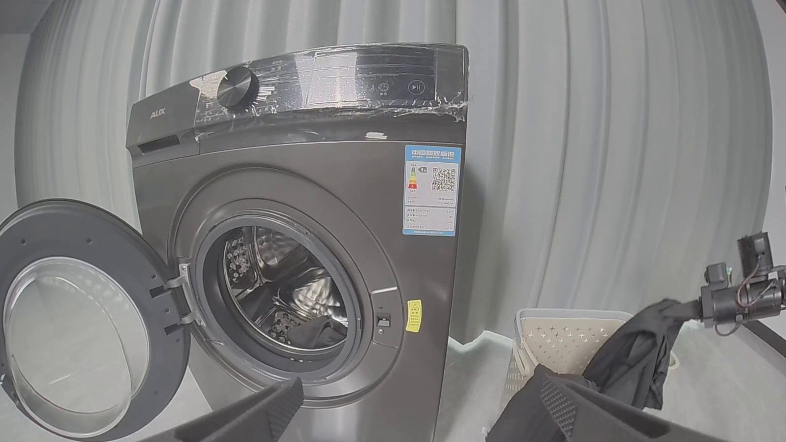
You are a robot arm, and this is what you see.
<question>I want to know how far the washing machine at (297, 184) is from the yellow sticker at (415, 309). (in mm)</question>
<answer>Straight line: 237 millimeters.</answer>
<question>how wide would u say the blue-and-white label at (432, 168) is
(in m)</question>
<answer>Looks like 0.066 meters.</answer>
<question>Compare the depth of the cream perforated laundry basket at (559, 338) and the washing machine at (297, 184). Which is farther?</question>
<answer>The cream perforated laundry basket, by depth.</answer>
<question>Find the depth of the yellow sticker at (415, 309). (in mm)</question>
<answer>The yellow sticker at (415, 309) sits about 359 millimeters away.</answer>
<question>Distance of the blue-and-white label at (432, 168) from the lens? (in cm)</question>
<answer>It's 29.5 centimeters away.</answer>
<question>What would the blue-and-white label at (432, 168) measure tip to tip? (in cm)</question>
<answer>It's about 10.8 centimeters long.</answer>
